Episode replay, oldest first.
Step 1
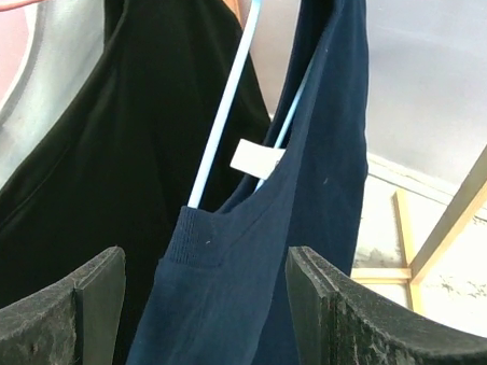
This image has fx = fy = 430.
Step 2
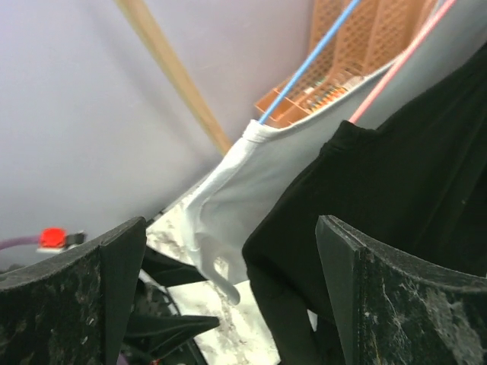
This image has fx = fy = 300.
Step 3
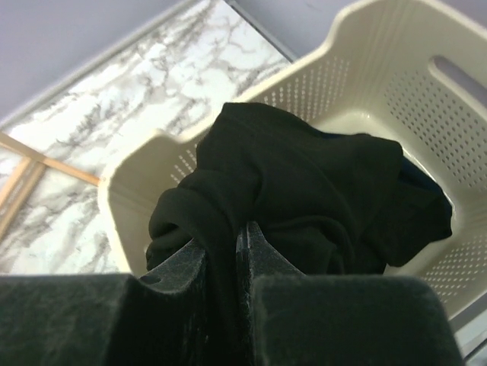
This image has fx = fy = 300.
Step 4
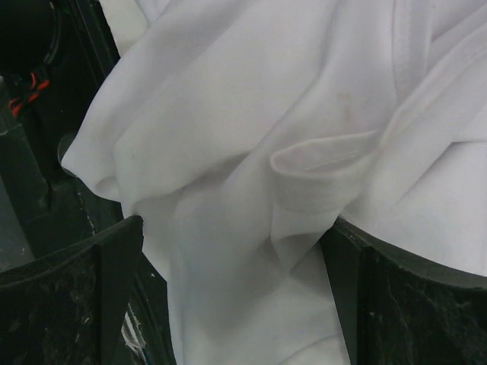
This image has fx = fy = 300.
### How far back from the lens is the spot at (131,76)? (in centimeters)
15.0 centimetres

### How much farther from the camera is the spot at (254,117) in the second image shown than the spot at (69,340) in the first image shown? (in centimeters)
71.6 centimetres

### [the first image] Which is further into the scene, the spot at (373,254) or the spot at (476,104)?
the spot at (373,254)

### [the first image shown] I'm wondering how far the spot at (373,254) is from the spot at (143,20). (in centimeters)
46.6 centimetres

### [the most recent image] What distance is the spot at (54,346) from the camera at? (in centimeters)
7.9 centimetres

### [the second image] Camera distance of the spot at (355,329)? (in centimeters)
9.9 centimetres

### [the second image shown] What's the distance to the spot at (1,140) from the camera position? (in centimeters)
49.3 centimetres

